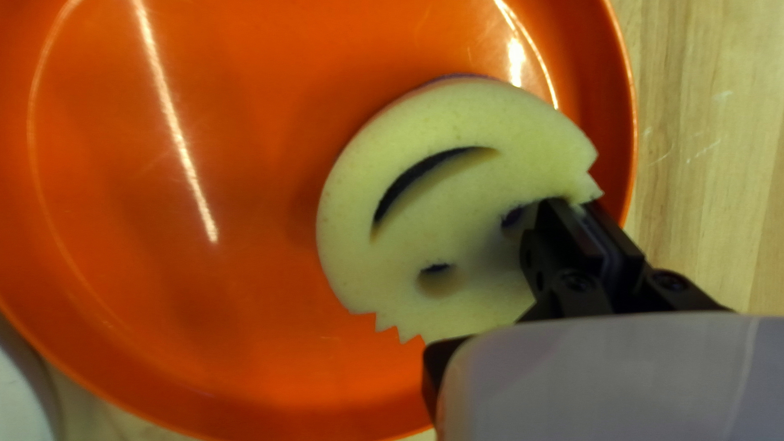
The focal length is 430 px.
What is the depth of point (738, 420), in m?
0.061
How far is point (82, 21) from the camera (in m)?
0.145
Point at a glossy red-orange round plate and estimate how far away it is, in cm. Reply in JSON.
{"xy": [186, 104], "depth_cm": 16.1}
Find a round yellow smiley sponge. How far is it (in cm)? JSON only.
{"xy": [469, 150], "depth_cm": 14.5}
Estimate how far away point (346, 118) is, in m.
0.170
